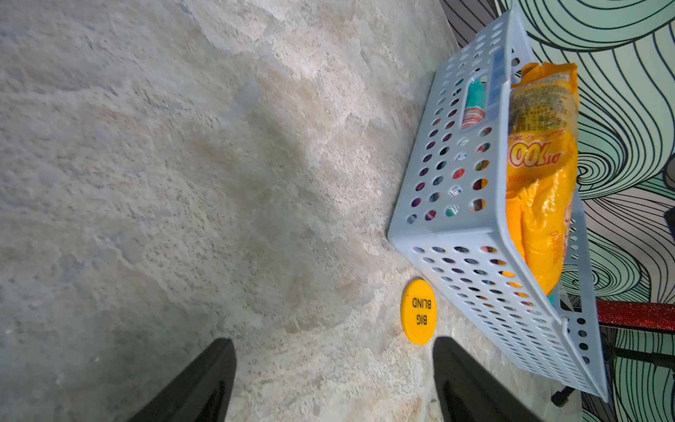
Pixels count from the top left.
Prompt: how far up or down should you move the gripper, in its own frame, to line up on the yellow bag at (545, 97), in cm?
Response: The gripper should go 8.0 cm up.

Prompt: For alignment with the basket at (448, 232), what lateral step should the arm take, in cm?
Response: Just about 7.0 cm to the right.

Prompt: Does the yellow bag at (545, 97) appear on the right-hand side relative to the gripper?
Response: yep

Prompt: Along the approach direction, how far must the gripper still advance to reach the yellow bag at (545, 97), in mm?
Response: Around 181 mm forward.

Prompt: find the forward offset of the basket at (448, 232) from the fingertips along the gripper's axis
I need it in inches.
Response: About 2.4 in, forward only.

